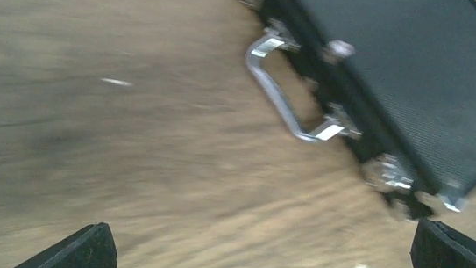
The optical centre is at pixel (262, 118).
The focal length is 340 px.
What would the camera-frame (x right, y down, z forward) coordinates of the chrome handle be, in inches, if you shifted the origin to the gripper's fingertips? 0.3, -4.1, 8.6
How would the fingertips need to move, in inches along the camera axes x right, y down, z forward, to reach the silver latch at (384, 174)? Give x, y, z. 3.9, 0.4, 7.1
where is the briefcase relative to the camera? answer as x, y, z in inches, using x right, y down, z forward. 5.1, -1.3, 11.3
